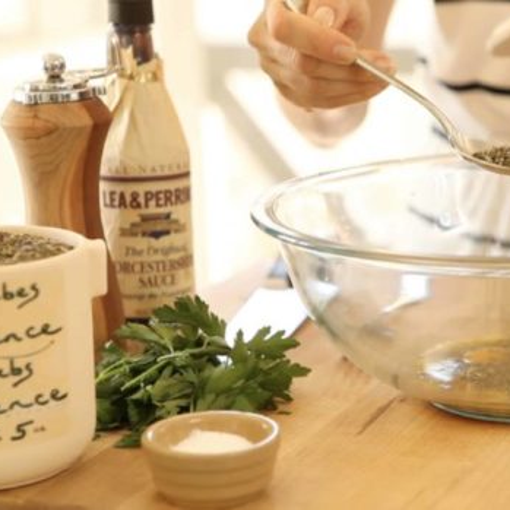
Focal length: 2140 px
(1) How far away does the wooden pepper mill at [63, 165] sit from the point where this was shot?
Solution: 1278 mm.
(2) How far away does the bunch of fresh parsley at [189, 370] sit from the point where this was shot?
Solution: 1220 mm.
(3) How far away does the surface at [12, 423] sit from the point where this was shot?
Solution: 1121 mm.
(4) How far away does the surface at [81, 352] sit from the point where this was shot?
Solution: 1145 mm.
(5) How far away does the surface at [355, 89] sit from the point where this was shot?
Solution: 1449 mm.
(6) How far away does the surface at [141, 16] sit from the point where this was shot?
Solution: 1338 mm.
